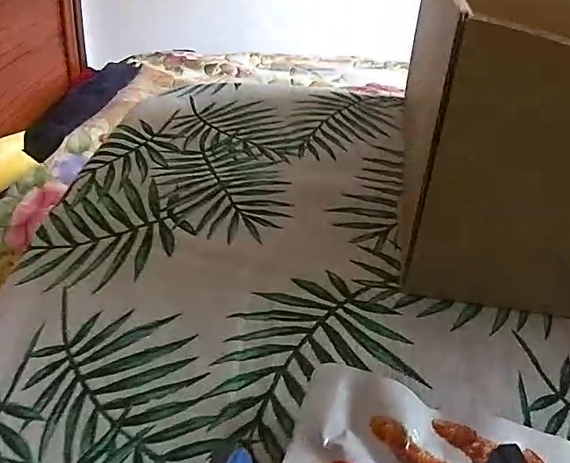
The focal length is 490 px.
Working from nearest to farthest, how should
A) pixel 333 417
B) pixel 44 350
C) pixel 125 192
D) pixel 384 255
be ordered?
1. pixel 333 417
2. pixel 44 350
3. pixel 384 255
4. pixel 125 192

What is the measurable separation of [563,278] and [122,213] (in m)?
0.218

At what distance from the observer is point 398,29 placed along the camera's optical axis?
72.85 inches

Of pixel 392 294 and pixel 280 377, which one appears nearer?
pixel 280 377

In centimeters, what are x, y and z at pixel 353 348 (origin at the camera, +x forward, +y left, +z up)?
(18.3, -2.6, -4.5)

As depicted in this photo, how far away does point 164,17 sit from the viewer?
1.890 m

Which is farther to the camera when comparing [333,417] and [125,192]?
[125,192]

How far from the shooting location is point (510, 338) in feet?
0.609

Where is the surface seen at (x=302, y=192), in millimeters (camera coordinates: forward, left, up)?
(266, -9, 21)

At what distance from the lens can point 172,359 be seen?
0.180 m

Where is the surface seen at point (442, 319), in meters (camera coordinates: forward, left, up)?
(0.195, -0.066, -0.036)

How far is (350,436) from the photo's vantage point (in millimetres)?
136

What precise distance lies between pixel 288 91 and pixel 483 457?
12.42 inches

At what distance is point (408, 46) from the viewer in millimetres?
1883

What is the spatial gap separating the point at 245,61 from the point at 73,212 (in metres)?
1.017

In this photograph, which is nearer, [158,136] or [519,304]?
[519,304]

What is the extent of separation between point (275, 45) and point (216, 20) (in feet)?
0.891

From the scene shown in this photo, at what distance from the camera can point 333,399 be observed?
14.5cm

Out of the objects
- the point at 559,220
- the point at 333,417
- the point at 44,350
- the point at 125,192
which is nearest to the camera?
the point at 333,417

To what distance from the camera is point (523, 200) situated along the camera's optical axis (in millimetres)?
162

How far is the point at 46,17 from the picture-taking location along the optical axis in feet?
2.937

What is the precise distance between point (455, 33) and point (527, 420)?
139 mm

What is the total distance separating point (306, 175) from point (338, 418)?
16.7 cm
